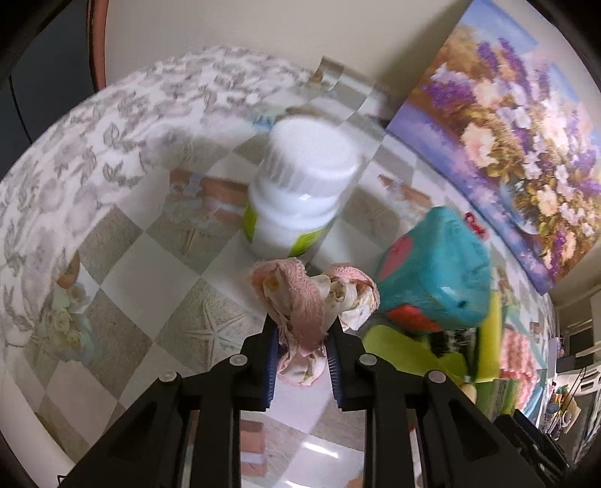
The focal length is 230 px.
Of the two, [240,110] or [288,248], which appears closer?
[288,248]

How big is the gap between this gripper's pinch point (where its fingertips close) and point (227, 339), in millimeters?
61

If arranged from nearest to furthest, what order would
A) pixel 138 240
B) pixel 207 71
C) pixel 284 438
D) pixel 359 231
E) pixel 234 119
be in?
pixel 284 438, pixel 138 240, pixel 359 231, pixel 234 119, pixel 207 71

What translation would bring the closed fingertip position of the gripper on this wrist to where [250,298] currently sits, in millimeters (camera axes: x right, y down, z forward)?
(-37, -4, 39)

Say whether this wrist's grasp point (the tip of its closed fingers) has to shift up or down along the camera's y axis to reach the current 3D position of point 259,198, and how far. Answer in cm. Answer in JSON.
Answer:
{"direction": "up", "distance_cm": 6.9}

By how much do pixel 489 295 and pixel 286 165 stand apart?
0.563 feet

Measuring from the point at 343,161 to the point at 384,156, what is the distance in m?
0.240

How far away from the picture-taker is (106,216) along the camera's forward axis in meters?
0.156

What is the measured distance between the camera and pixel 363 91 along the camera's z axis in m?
0.344

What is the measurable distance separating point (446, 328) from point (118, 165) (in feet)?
1.143

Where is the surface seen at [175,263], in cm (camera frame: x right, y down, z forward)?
(-9.7, 0.5, 16.2)

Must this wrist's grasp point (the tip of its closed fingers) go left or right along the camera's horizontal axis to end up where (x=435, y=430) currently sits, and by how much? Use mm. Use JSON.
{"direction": "right", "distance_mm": 40}

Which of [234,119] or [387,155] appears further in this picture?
[387,155]

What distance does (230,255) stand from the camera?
179 millimetres

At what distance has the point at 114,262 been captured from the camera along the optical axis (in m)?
0.145

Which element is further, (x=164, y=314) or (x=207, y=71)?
(x=207, y=71)

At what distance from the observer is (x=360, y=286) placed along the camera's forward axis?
0.136 m

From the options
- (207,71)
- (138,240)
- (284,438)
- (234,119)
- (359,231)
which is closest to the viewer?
(284,438)

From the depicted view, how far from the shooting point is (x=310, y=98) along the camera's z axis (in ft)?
1.046

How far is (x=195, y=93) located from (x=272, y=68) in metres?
0.192

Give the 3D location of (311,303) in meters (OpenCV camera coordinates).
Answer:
(0.005, 0.020, 0.099)

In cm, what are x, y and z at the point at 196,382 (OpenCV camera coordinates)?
(-3.6, 4.4, 6.7)

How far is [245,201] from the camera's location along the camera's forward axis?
20.3 cm

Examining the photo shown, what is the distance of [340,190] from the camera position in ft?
0.384

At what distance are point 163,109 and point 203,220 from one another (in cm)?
20.7

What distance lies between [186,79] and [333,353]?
439 millimetres

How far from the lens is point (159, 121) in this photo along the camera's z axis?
0.217 m
